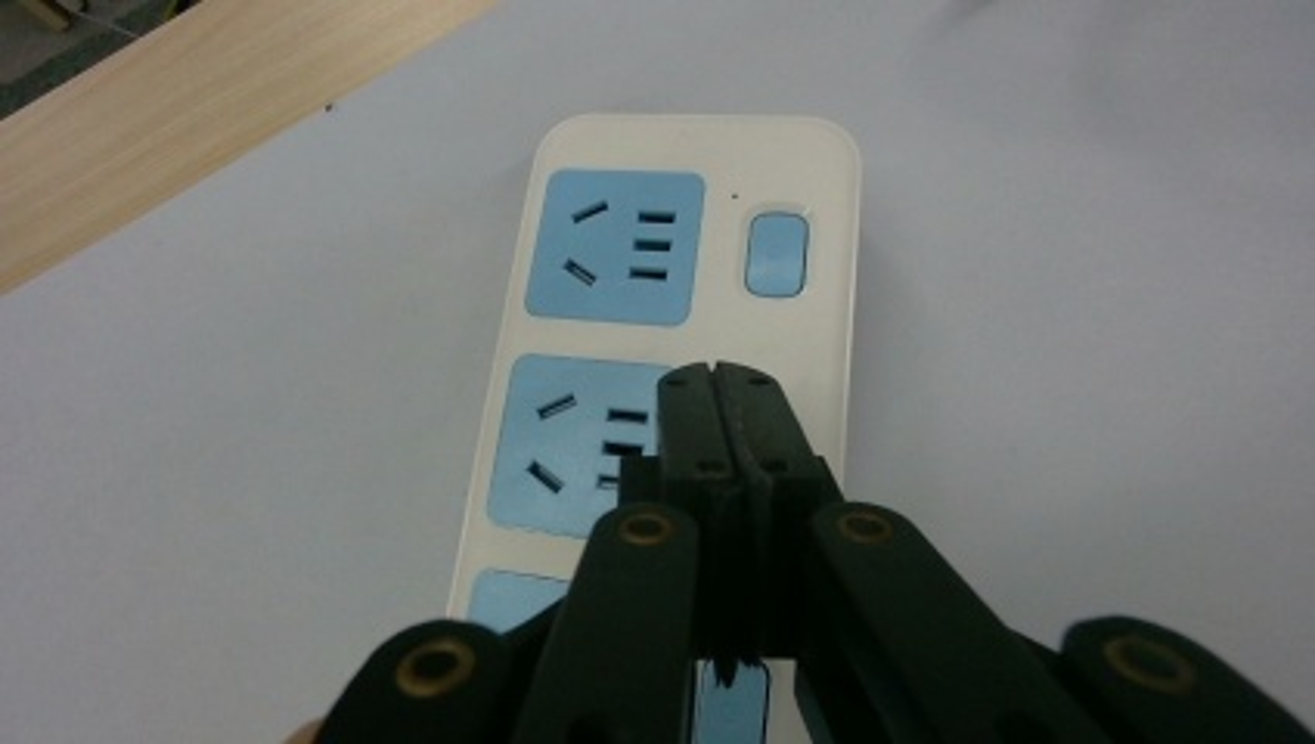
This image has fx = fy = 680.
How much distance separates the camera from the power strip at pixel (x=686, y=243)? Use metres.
About 0.138 m.
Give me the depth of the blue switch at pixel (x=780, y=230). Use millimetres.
About 136 mm.
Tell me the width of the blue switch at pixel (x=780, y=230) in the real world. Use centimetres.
About 1.1 cm.
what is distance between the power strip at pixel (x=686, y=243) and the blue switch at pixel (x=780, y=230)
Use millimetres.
About 19 mm.
